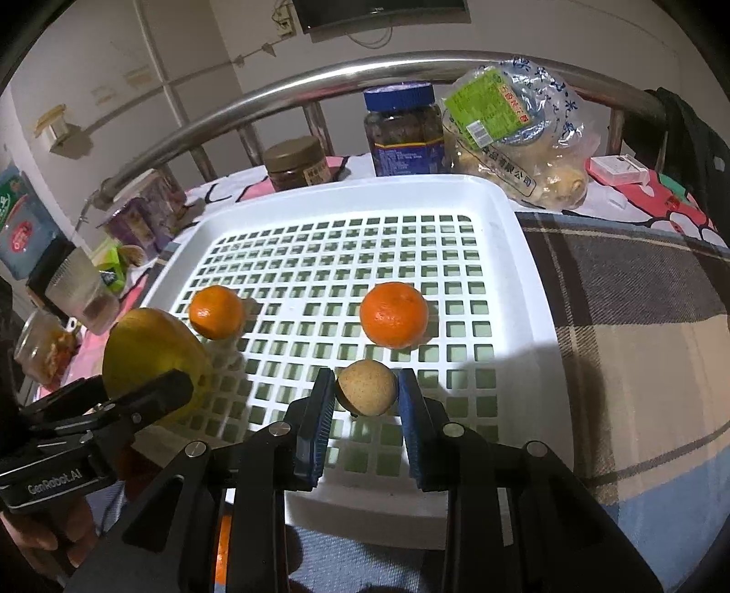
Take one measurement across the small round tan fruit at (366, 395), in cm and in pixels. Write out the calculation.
Actual span ≈ 2.5 cm
Edges: (366, 359), (366, 416)
Span in pixels = 416 − 359 = 57 px
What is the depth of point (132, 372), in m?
0.108
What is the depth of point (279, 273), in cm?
22.2
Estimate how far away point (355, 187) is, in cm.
23.6
